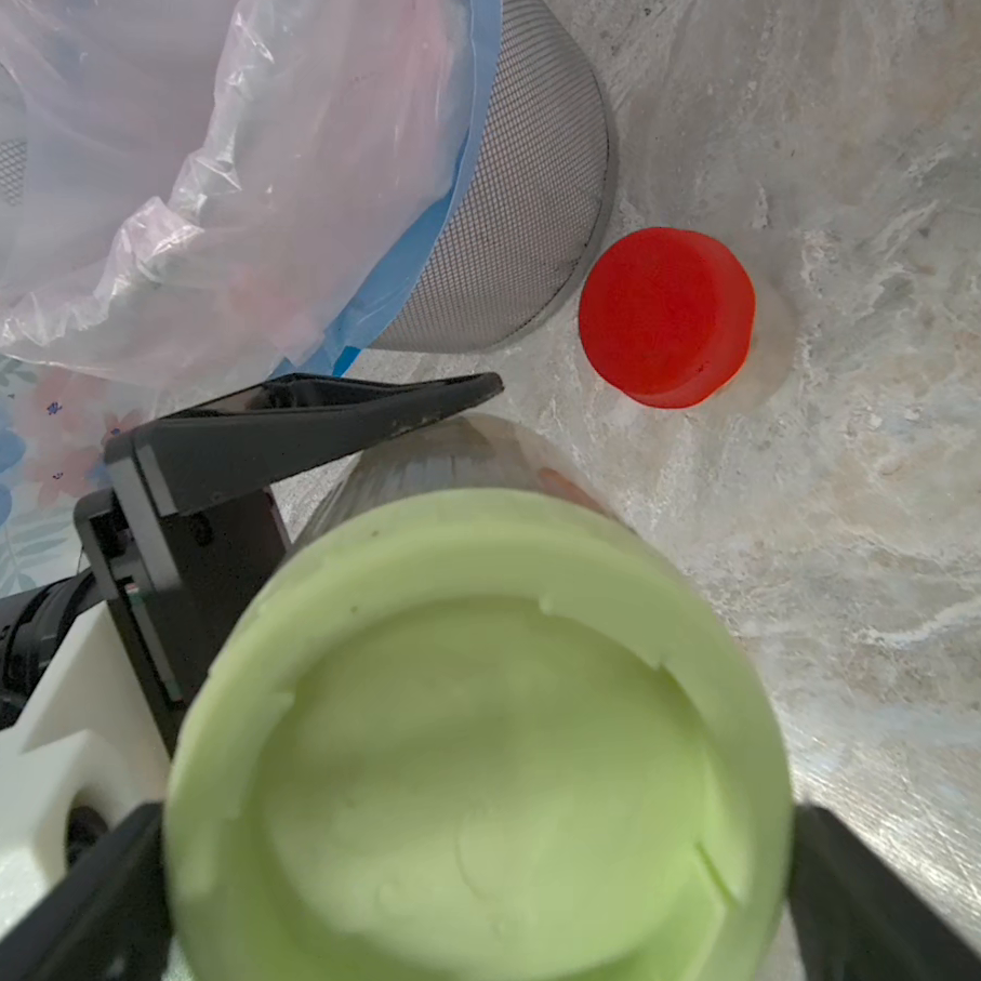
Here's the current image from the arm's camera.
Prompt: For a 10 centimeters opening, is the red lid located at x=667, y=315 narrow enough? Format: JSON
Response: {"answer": true}

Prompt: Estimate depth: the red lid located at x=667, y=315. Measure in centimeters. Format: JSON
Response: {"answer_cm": 29.8}

